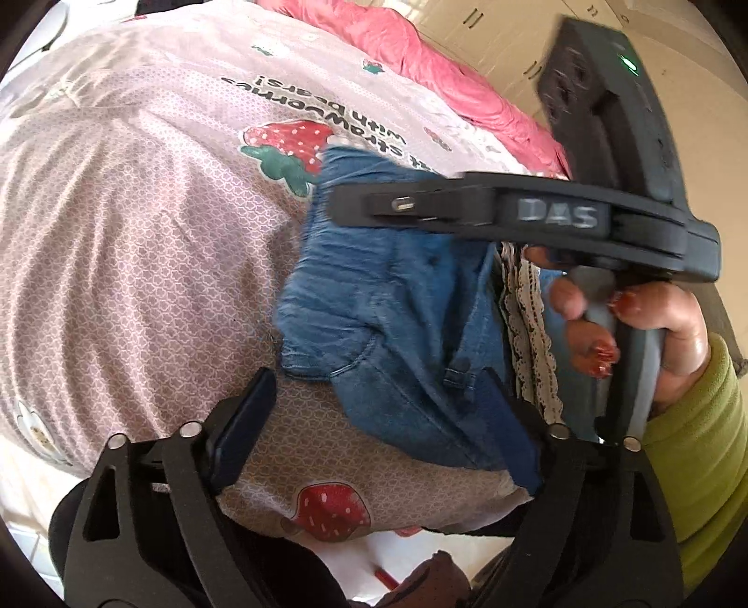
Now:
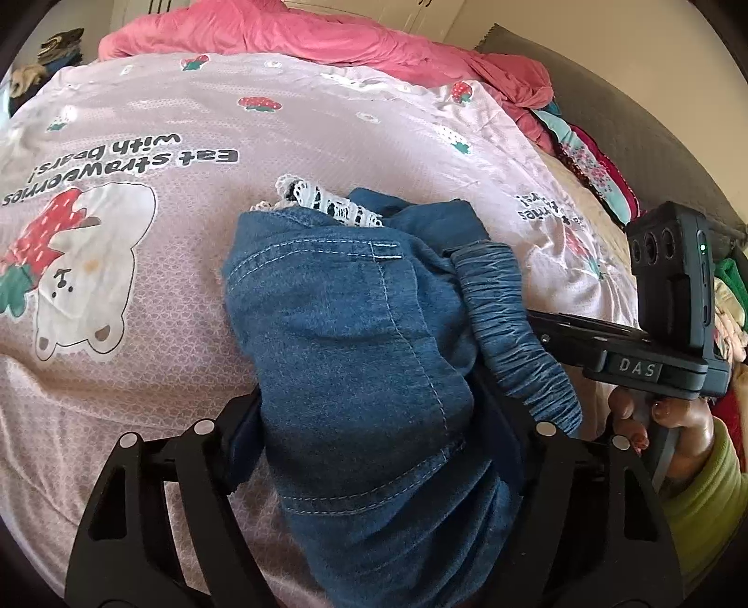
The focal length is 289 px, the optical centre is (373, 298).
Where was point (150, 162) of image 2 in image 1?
[388, 147]
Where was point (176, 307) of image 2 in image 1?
hidden
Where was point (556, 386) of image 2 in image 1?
moved
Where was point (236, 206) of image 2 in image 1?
hidden
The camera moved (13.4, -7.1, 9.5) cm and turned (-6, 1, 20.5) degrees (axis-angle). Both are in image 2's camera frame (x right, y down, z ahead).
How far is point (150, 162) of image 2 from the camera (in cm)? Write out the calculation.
Same point in image 1: (388, 147)
Lens distortion: too large to triangulate
Estimated depth: about 16.3 cm
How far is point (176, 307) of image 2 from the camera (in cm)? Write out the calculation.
Same point in image 1: hidden, so can't triangulate
Estimated depth: about 11.7 cm
